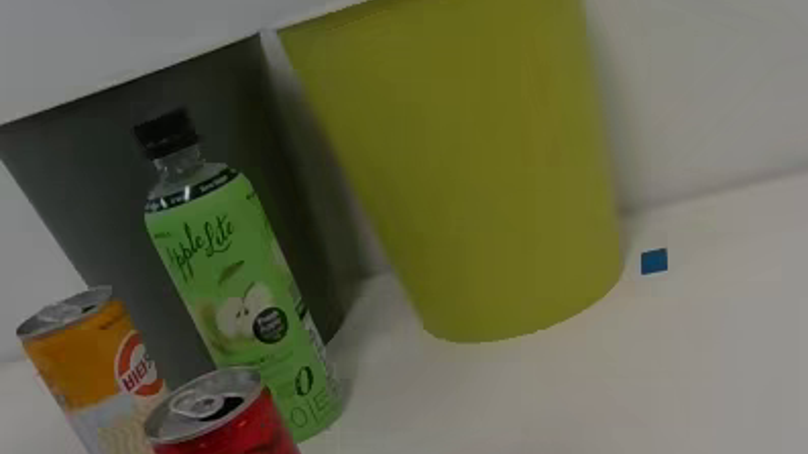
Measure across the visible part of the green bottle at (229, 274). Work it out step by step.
Actual size ≈ 20.5 cm
Edge pixels: (159, 116), (303, 439)
Size in the image = √((303 − 159)² + (439 − 116)²) = 354 px
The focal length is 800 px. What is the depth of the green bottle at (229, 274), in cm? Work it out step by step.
Depth = focal length × actual size ÷ size in the image = 800 × 20.5 ÷ 354 = 46.3 cm
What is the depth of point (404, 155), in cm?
47.5
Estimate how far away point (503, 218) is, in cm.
49.1
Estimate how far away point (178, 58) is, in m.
0.64
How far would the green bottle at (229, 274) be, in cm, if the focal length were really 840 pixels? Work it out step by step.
Depth = focal length × actual size ÷ size in the image = 840 × 20.5 ÷ 354 = 48.6 cm
